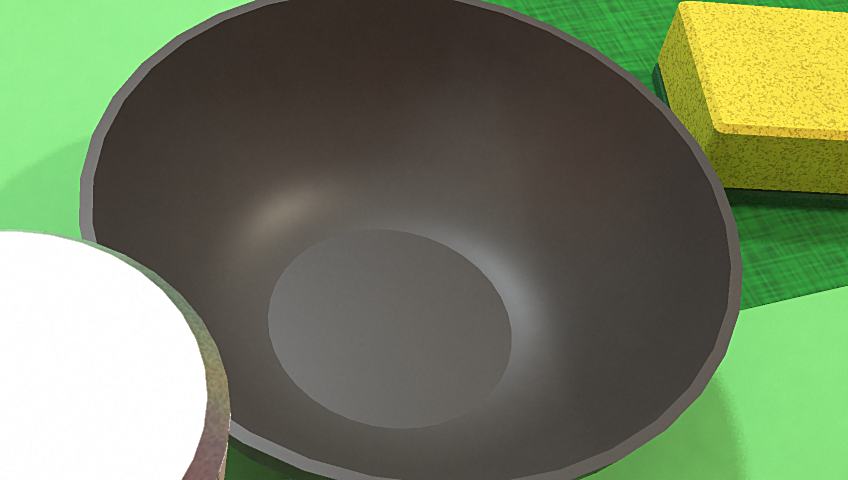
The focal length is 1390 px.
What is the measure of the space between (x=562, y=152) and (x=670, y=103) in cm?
6.5

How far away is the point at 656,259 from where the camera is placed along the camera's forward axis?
0.366m

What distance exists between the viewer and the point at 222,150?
37.5 centimetres

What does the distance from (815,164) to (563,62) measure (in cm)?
8.8

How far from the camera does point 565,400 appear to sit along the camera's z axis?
0.355m

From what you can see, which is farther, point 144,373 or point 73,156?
point 73,156

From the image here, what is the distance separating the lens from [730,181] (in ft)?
1.370

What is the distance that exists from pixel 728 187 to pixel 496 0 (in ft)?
0.348

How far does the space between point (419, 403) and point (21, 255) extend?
0.473 feet

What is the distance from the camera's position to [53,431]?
215 mm

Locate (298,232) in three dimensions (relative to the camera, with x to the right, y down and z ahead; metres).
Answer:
(-0.035, -0.002, 0.385)

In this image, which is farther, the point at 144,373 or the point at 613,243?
the point at 613,243

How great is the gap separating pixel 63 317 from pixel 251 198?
0.509ft

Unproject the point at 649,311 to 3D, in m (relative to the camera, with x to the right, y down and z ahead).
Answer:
(0.058, 0.018, 0.359)

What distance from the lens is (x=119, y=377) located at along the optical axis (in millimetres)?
223

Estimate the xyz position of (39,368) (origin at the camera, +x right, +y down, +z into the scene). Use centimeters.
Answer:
(-6.1, 2.0, 22.1)

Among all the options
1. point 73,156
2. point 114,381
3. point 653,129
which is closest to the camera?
point 114,381

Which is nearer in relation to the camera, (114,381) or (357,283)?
(114,381)

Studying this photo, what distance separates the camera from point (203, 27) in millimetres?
362

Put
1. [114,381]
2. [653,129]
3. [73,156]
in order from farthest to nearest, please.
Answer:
[73,156] → [653,129] → [114,381]

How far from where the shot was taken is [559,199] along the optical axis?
39.0cm

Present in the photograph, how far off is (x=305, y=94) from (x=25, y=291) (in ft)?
0.552

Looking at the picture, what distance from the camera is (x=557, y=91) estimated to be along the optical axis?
1.273ft
